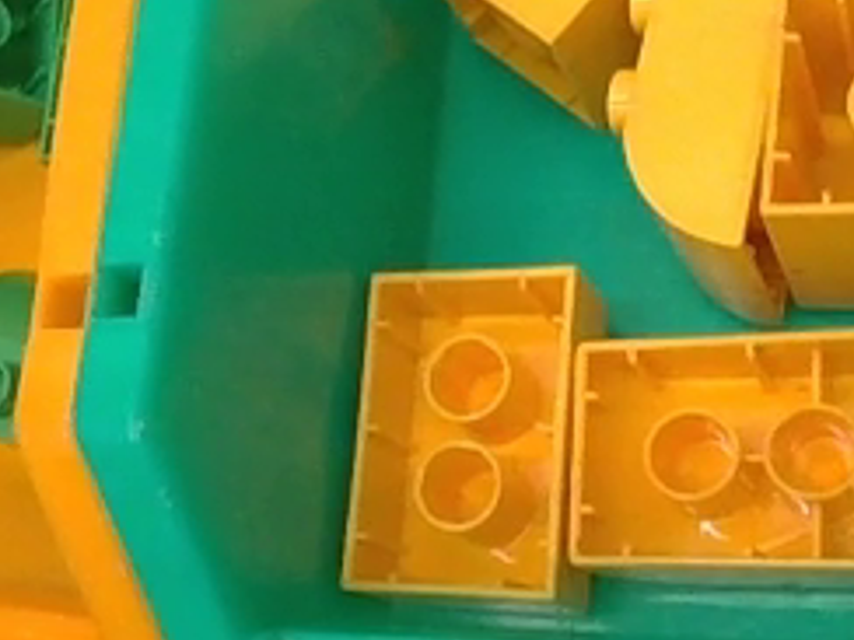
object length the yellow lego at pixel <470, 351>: 1.8 inches.
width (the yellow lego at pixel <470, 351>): 1.2 inches.
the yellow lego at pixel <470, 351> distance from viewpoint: 7.9 inches.
